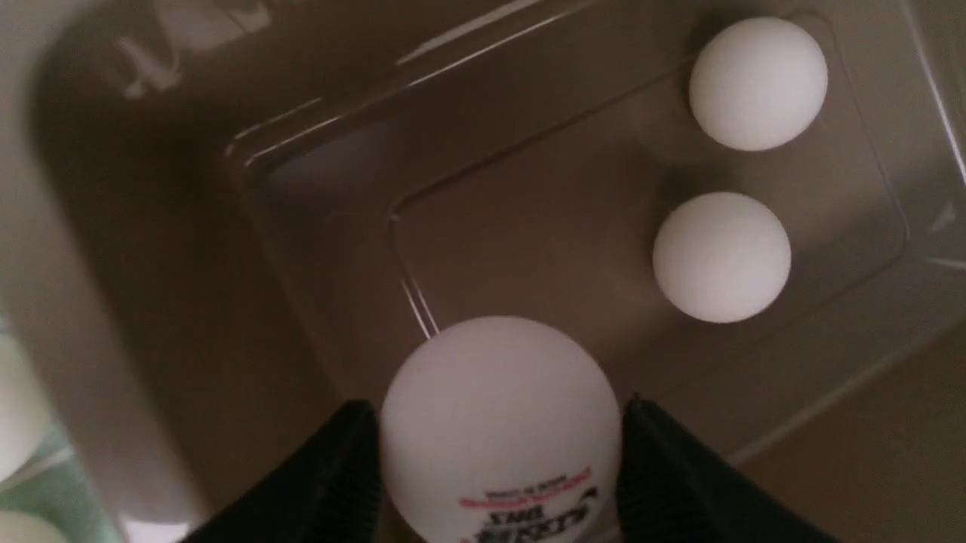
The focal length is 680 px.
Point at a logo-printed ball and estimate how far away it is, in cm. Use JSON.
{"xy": [497, 429], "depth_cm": 9.7}
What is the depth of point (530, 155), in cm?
21.4
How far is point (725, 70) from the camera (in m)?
0.208
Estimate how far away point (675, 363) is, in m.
0.229
